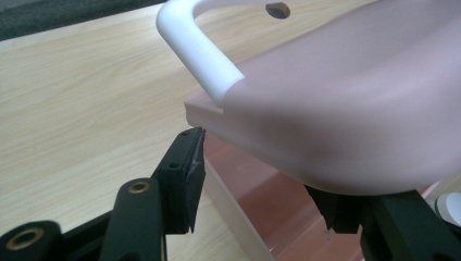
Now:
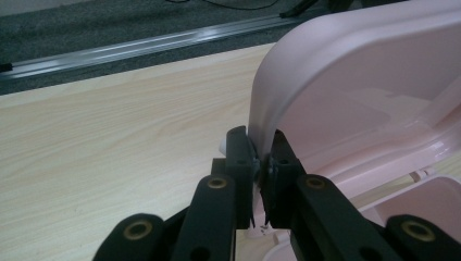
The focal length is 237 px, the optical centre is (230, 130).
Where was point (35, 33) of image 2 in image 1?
out of view
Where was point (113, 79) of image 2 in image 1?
[60, 32]
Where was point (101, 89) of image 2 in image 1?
[49, 42]
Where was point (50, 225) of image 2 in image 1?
[11, 164]
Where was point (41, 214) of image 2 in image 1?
[0, 155]
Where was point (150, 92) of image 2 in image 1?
[100, 41]
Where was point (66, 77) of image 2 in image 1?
hidden
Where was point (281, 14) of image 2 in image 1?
out of view
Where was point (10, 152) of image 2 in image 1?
out of view
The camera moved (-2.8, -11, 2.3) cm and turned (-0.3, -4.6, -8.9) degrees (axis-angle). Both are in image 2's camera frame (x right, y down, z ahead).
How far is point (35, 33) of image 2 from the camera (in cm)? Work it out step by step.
Match in image 1: out of view, so can't triangulate
Depth by eye ≈ 109.7 cm
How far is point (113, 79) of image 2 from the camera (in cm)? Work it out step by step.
Match in image 1: (60, 32)
Lens distortion: small
Corrected for the turn = (60, 32) rotated by (0.3, 4.6, 8.9) degrees = (103, 13)
Parallax in y = 13 − 79 = -66 px
Pixels from centre = 13 − 130 = -117 px
Depth = (focal length × move down − pixels from centre × move ahead) / parallax = (237 × (-11) − (-117) × 2.3) / (-66) = (-2607 − (-269.1)) / (-66) = -2337.9 / (-66) = 35.4 cm
